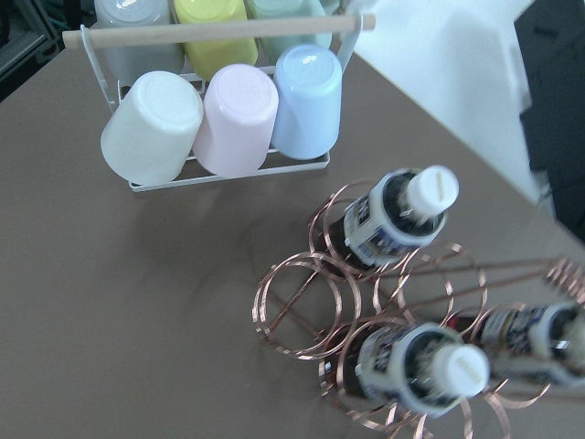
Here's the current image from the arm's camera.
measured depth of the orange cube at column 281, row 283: Orange cube not visible.
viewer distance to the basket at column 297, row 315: 47 centimeters.
